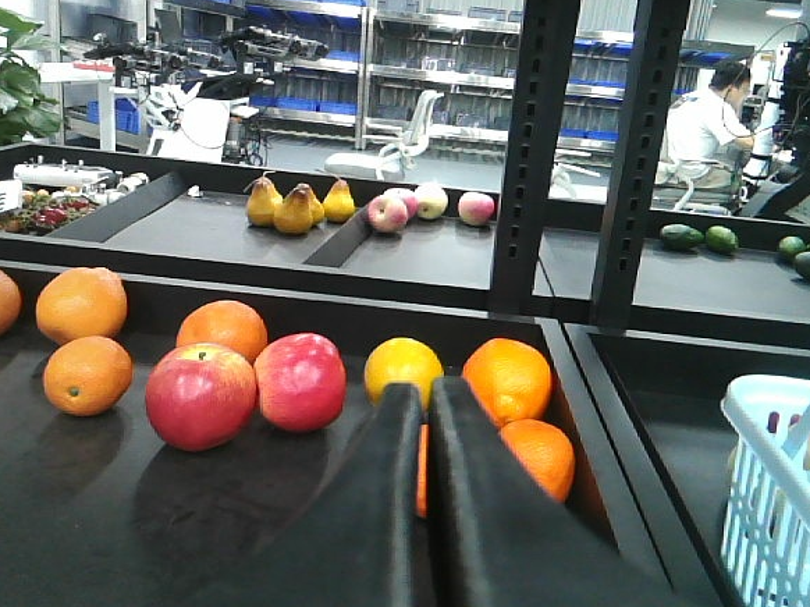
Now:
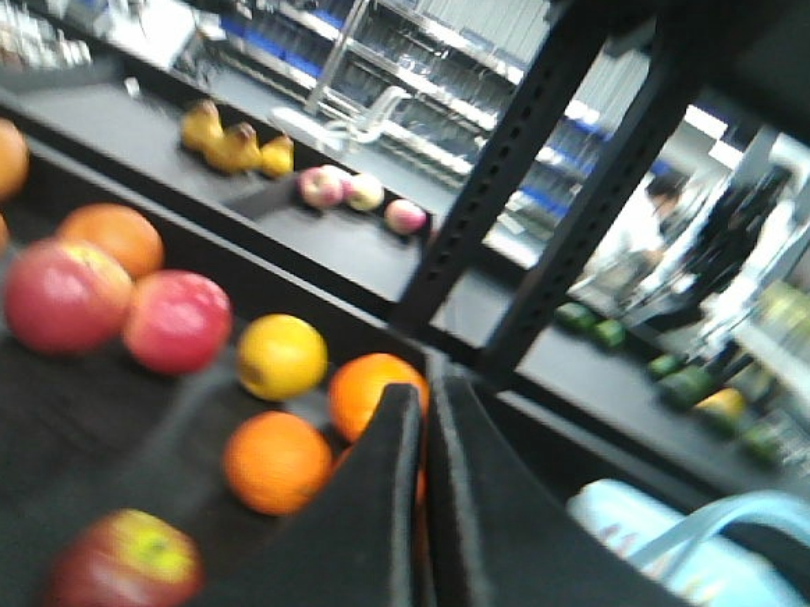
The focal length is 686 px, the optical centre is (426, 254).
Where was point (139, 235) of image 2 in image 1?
[240, 318]
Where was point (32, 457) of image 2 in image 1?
[221, 539]
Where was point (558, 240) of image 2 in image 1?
[618, 168]
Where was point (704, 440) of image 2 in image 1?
out of view
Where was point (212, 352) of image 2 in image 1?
[340, 397]
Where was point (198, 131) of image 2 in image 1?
[262, 207]
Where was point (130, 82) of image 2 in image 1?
[192, 191]
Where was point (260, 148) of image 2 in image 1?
[321, 199]
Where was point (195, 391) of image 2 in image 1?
[340, 435]
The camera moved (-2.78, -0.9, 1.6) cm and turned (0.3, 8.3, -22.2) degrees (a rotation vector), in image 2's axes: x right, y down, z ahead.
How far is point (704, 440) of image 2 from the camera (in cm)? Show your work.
In image 1: out of view, so can't triangulate
Estimated depth: about 137.8 cm
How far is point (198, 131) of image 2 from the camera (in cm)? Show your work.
In image 1: (262, 207)
Lens distortion: small
Corrected for the turn = (262, 207) rotated by (-0.3, -8.3, 22.2) degrees = (186, 128)
Disparity in x = 186 - 198 = -12 px
Pixels from centre = 186 - 426 = -240 px
Depth = (focal length * move right - pixels from centre * move ahead) / disparity = (686 * (-2.78) - (-240) * 1.6) / (-12) = (-1907.08 - (-384)) / (-12) = -1523.08 / (-12) = 126.9 cm
